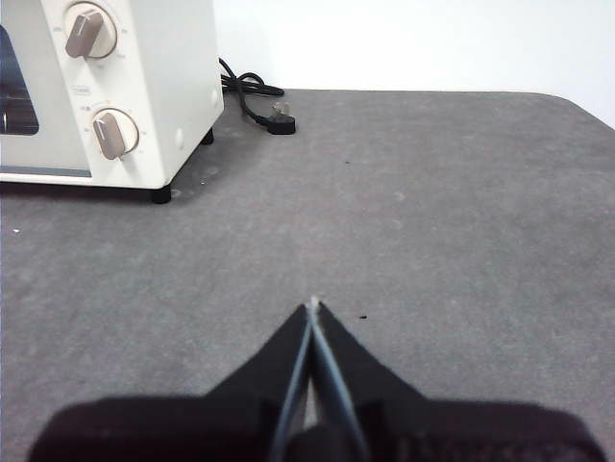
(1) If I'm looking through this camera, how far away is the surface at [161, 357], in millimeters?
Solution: 259 mm
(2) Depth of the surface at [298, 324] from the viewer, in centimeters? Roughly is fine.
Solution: 11 cm
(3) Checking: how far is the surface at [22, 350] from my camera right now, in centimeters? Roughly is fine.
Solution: 26 cm
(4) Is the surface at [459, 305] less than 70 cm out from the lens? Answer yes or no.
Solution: yes
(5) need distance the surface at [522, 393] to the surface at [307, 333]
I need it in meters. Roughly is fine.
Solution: 0.19 m
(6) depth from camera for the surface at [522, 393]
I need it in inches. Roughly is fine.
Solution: 10 in
